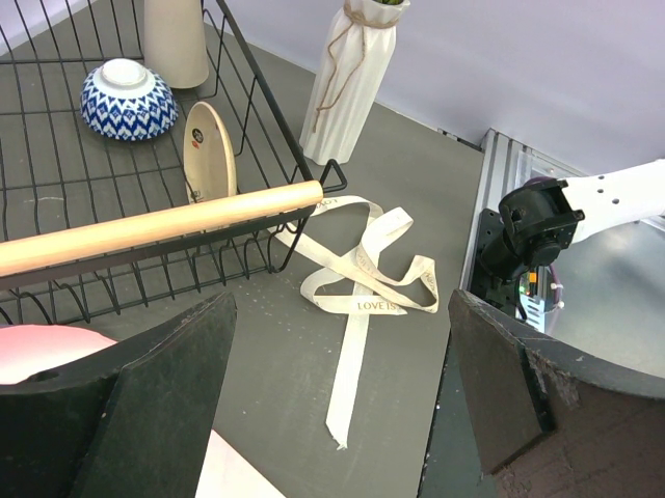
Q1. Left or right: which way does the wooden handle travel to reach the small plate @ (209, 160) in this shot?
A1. right

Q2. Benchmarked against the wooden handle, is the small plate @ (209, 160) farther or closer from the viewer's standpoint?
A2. farther

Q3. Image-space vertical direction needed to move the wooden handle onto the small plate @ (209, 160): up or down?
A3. up

